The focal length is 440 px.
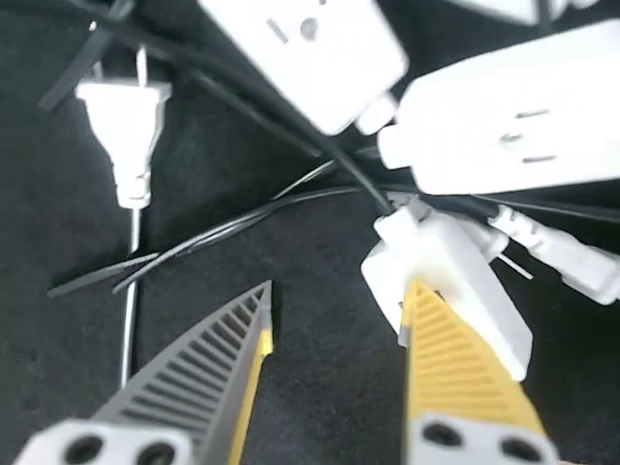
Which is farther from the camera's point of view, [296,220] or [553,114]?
[296,220]

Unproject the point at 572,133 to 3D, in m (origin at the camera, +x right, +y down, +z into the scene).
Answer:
(0.055, -0.019, 0.090)

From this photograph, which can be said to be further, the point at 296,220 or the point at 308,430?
the point at 308,430

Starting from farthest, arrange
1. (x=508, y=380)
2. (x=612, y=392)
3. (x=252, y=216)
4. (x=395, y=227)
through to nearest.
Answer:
(x=612, y=392) → (x=252, y=216) → (x=395, y=227) → (x=508, y=380)

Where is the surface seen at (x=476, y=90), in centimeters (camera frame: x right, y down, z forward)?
(3.8, -2.9, 9.5)

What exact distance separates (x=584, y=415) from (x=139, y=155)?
18.8 centimetres

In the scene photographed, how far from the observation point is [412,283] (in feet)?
0.403

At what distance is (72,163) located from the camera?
0.142 m

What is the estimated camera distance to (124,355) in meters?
0.169

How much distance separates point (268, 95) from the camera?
0.132 metres

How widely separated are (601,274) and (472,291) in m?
0.039

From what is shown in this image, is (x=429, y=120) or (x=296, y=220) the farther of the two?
(x=296, y=220)

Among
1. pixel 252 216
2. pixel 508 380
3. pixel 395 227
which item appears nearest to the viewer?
pixel 508 380

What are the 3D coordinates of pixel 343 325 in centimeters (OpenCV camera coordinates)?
(1.6, 3.6, 16.0)

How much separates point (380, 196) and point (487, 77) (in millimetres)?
47

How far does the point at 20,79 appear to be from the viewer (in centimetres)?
13.3

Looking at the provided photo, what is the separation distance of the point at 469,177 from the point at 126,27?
0.103m

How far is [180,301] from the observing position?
0.160 metres

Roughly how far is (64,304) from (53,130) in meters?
0.064

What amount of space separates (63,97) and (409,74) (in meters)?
0.104

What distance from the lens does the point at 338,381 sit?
17.0 cm

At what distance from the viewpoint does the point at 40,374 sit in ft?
0.573

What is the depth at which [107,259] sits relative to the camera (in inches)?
6.08
